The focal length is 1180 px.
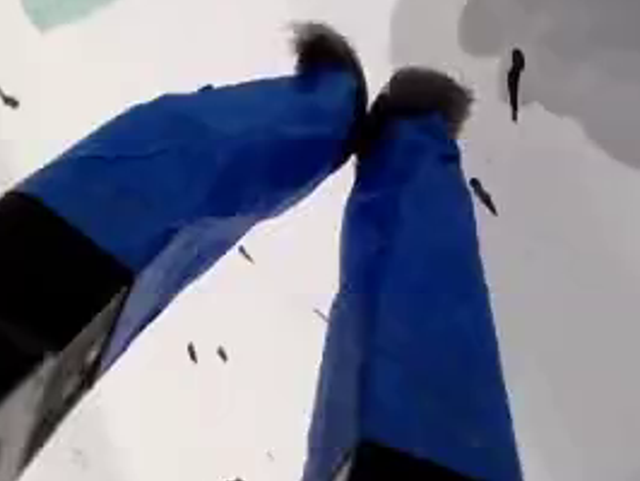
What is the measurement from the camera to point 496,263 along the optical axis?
168 mm

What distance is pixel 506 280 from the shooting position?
6.58 inches

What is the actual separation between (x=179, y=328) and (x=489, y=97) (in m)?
0.093

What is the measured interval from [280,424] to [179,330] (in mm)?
30

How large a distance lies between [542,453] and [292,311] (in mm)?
53

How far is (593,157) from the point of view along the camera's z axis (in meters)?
0.152

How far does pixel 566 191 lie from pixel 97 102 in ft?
0.358

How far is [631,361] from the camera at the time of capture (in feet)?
0.510

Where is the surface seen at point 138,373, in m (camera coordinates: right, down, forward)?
(-0.037, 0.027, 0.245)

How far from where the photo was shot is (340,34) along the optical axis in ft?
0.589

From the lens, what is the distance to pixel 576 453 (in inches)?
6.54

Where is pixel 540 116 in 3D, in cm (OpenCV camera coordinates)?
(2.9, -1.7, 15.6)

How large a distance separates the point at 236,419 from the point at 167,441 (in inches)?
1.02

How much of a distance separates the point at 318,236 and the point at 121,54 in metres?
0.058

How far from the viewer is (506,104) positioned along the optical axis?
160 mm

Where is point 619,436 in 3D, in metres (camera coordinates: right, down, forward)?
(0.041, 0.027, 0.160)

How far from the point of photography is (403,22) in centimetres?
17.0

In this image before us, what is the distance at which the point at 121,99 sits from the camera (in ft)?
0.740
